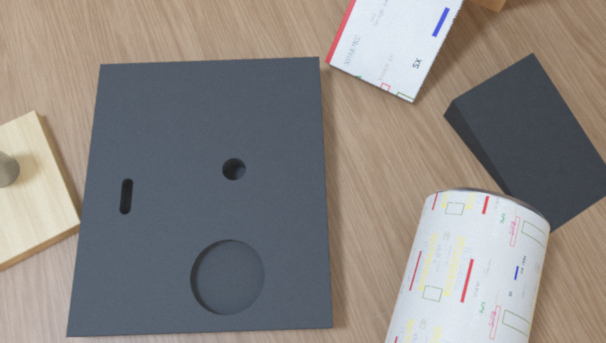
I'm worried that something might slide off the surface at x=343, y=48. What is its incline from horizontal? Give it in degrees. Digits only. 36
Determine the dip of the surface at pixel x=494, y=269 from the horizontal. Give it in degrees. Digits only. 1
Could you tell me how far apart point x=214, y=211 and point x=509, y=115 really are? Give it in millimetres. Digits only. 220
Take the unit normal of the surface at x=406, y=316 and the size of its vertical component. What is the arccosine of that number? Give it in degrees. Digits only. 62
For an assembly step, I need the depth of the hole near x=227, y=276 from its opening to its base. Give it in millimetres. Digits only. 7
